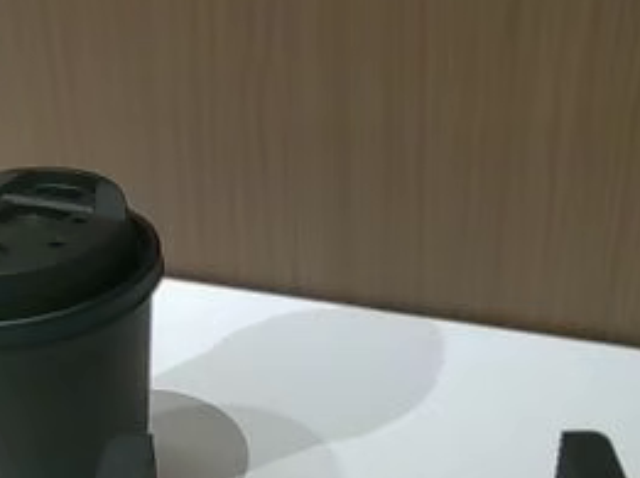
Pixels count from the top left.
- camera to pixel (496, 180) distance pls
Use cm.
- Pixel (496, 180) sits about 41.9cm away.
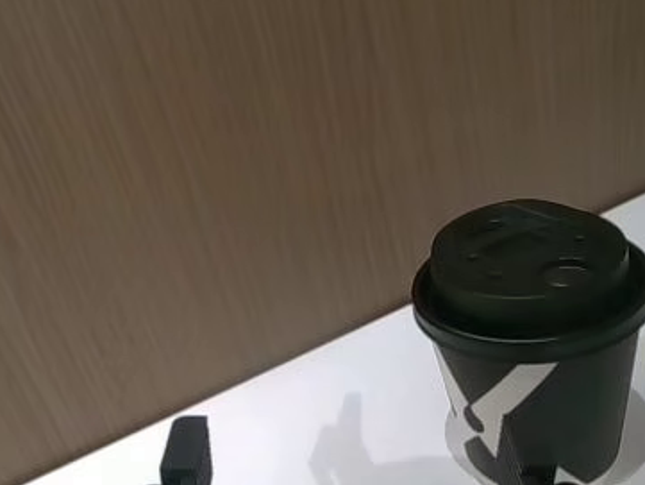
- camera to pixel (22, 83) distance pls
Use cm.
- Pixel (22, 83) sits about 31.0cm away.
